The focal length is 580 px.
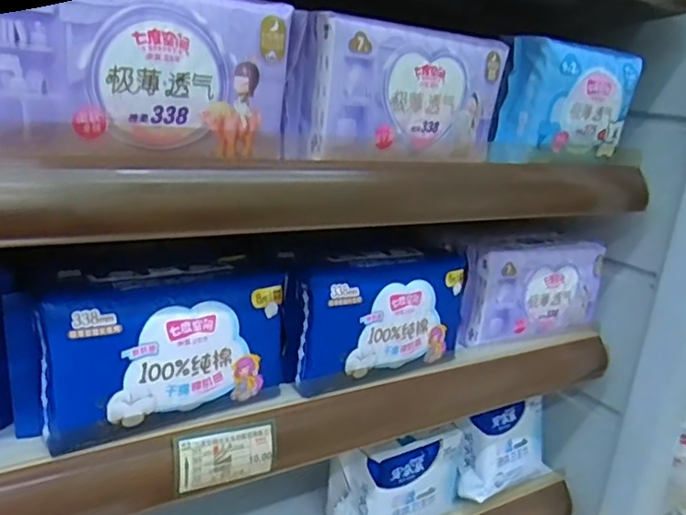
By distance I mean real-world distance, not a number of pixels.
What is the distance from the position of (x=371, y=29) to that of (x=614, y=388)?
0.447 m

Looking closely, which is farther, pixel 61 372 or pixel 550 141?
pixel 550 141

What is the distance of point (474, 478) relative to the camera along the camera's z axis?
1.759 feet

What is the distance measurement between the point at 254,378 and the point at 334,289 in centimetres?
7.6

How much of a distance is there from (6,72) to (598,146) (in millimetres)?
424

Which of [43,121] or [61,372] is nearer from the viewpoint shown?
[43,121]

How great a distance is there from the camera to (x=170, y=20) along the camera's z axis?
27.0 cm

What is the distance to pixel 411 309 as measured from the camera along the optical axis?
1.380 feet

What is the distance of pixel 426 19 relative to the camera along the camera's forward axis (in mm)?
607

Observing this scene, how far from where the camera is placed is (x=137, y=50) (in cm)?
26.5

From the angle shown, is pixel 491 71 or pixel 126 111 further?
pixel 491 71

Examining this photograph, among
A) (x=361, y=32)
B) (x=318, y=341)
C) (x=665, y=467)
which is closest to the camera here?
(x=361, y=32)

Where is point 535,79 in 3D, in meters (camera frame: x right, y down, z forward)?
(0.141, -0.131, 0.429)

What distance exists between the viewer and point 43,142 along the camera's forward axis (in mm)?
260

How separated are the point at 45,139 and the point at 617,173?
0.473 meters

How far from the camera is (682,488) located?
60.7 cm

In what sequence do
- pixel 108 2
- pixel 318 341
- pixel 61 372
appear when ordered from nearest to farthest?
pixel 108 2
pixel 61 372
pixel 318 341

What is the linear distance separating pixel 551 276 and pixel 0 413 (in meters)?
0.428

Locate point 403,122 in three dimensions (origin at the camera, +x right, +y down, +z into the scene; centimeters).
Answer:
(3.9, -8.6, 37.0)

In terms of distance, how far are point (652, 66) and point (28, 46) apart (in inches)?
20.16

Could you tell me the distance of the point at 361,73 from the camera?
1.121 ft

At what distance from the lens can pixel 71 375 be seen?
0.303m

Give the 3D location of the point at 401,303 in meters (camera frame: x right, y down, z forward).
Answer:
(0.042, 0.032, 0.413)
